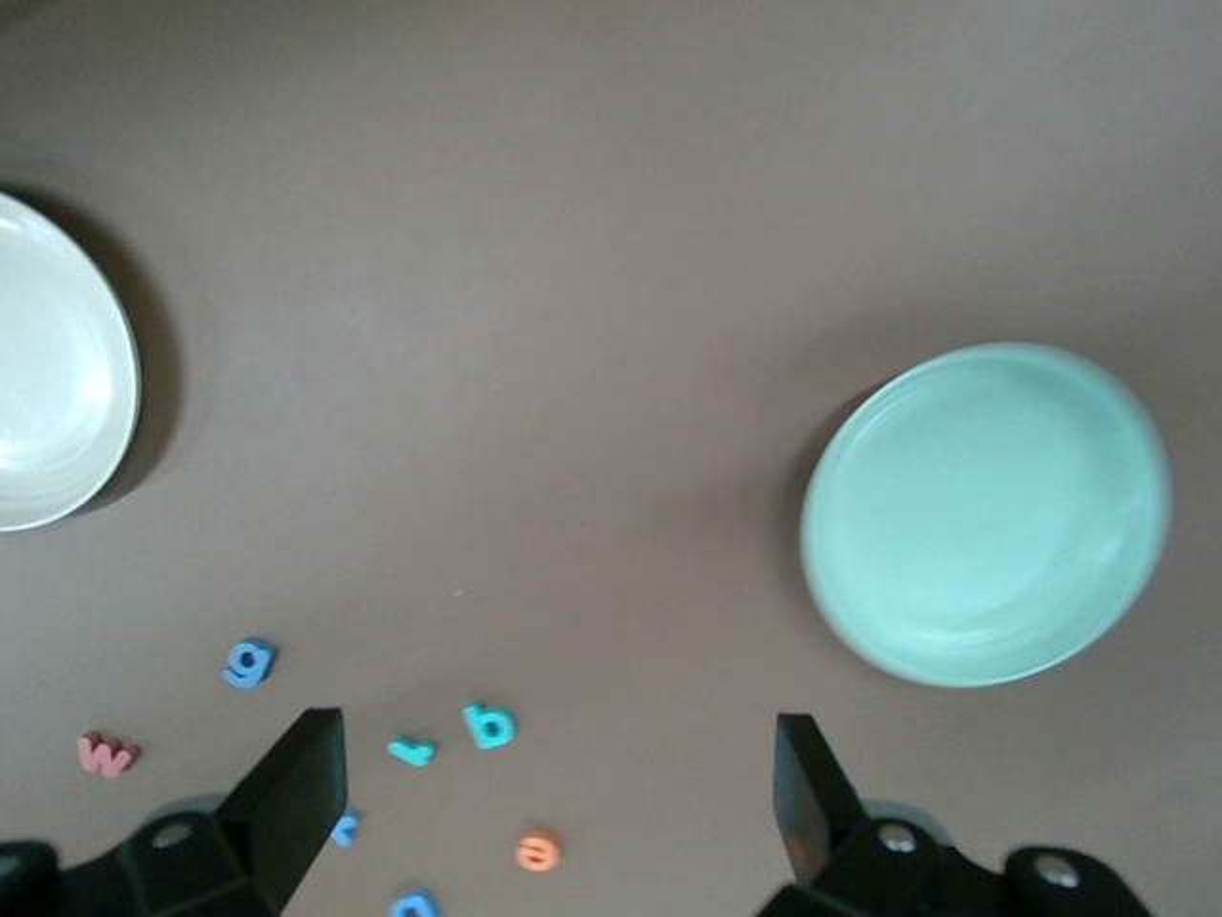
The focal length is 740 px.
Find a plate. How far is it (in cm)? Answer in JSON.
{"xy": [986, 511], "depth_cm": 43.3}
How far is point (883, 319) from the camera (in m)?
0.416
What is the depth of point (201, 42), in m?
0.400
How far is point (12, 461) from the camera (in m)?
0.445
